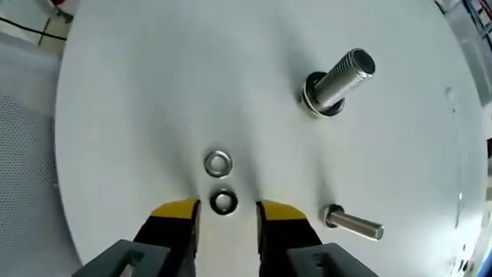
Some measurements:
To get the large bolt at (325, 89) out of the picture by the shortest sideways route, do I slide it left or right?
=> right
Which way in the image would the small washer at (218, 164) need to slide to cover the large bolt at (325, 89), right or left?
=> right
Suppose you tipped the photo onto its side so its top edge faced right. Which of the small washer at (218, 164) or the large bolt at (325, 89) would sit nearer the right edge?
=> the large bolt
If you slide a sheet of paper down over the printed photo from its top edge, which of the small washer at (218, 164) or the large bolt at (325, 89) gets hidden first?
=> the large bolt
